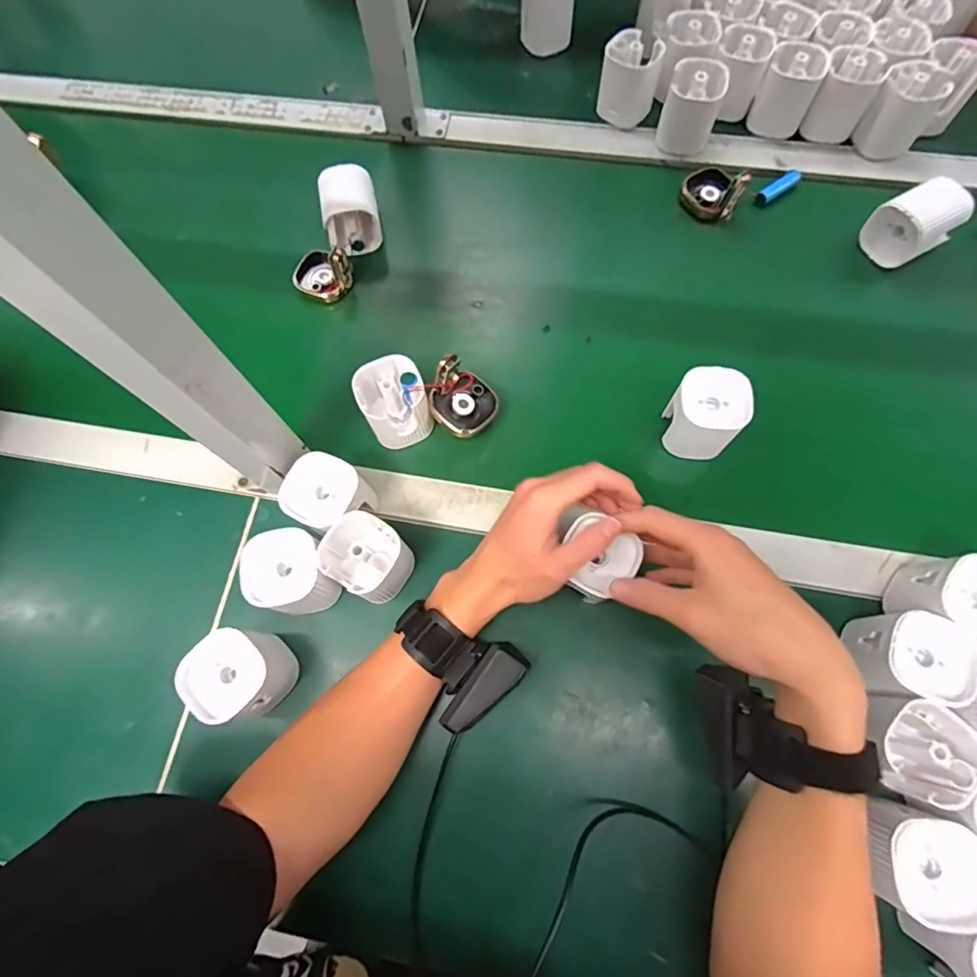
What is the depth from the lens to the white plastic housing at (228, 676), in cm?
38.1
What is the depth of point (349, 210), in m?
0.51
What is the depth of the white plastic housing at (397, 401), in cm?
45.2
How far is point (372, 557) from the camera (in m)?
0.38
